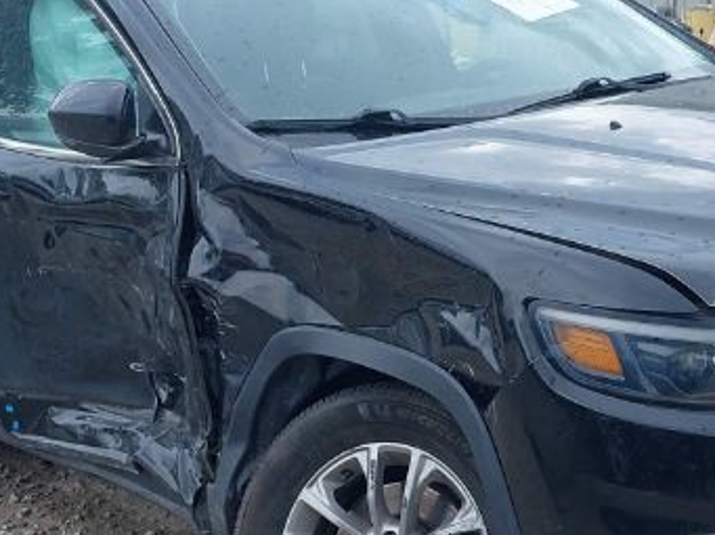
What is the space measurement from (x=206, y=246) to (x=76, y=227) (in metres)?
0.54

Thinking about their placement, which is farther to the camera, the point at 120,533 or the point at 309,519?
the point at 120,533

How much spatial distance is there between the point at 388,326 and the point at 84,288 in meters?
1.14

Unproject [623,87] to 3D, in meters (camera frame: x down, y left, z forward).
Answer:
(-0.47, -0.70, 3.72)

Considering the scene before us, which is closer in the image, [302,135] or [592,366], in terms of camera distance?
[592,366]

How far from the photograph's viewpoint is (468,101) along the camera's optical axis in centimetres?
352

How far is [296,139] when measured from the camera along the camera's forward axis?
3239mm

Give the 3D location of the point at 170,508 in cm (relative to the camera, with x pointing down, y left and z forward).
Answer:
(60, 46, 355)

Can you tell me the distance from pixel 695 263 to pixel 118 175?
1.57 meters

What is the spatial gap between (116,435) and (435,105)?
117 centimetres

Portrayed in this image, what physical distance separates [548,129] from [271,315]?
0.76 meters

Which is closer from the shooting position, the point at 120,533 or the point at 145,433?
the point at 145,433

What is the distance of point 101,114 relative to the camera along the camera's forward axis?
333cm

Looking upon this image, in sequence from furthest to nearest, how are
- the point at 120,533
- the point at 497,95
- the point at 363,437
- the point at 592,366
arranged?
the point at 120,533, the point at 497,95, the point at 363,437, the point at 592,366

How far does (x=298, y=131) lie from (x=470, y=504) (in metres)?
1.01

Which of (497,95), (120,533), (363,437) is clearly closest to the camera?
(363,437)

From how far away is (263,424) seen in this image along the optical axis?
125 inches

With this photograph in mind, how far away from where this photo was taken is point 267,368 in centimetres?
308

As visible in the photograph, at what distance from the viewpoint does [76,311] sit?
12.2ft

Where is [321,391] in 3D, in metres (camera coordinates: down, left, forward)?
(0.27, 0.08, 3.09)

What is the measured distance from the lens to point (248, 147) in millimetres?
3205

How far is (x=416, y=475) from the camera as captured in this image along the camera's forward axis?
2.82 meters

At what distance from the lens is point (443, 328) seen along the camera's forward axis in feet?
8.80
